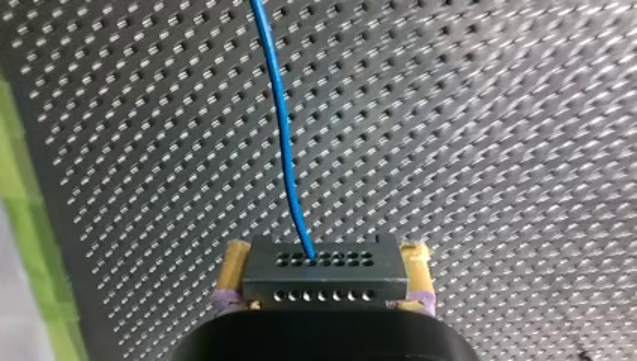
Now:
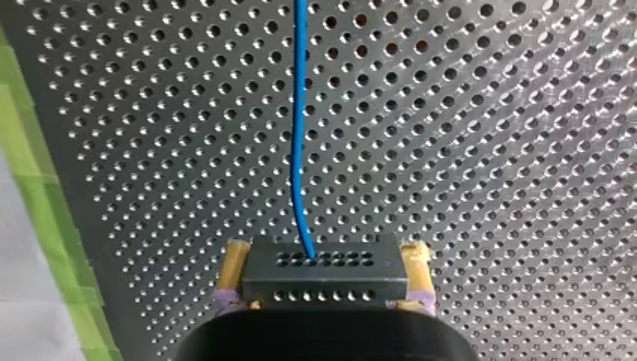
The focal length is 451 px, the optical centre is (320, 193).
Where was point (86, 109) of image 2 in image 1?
[71, 138]
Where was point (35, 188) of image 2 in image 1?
[20, 209]
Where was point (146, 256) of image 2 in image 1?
[121, 273]
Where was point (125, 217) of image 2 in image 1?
[103, 236]
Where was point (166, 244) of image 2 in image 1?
[139, 262]
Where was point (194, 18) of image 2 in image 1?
[169, 64]
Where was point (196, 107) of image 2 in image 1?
[169, 138]
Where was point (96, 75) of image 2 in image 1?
[82, 110]
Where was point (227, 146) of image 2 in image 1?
[197, 173]
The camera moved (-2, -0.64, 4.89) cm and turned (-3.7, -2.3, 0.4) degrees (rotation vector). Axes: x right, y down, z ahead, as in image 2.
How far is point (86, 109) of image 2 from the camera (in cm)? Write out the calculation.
Same point in image 1: (71, 138)
Lens distortion: small
Without the rotation = (71, 138) rotated by (3.7, 2.3, -0.4) degrees = (91, 111)
Shift in x = 91 - 86 = 5 px, too small to triangulate
Depth by eye ≈ 35.1 cm
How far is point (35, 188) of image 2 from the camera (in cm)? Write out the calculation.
Same point in image 1: (20, 209)
Lens distortion: small
Without the rotation = (20, 209) rotated by (3.7, 2.3, -0.4) degrees = (46, 182)
Shift in x = 46 - 35 = 11 px
Pixels from centre = 46 - 320 = -274 px
Depth = (focal length · move right - pixels from centre · move ahead) / shift = (451 · (-2) - (-274) · 4.89) / 11 = (-902 - (-1339.86)) / 11 = 437.86 / 11 = 39.8 cm
